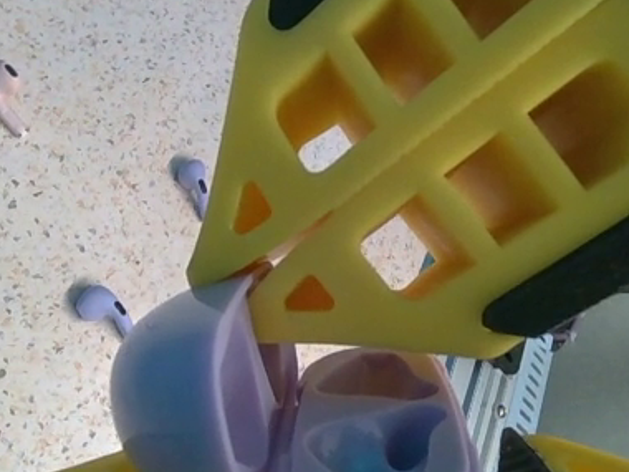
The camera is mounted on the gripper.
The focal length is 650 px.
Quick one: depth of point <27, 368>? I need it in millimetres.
Close to 275 mm.
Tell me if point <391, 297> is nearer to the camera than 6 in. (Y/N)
Y.
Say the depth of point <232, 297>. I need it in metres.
Looks like 0.073 m.
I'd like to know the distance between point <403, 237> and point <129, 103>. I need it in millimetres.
Around 208 mm, point to point.
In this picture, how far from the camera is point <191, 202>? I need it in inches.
It's roughly 13.5 in from the lens.
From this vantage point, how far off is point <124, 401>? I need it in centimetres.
I'd estimate 6.4 cm.
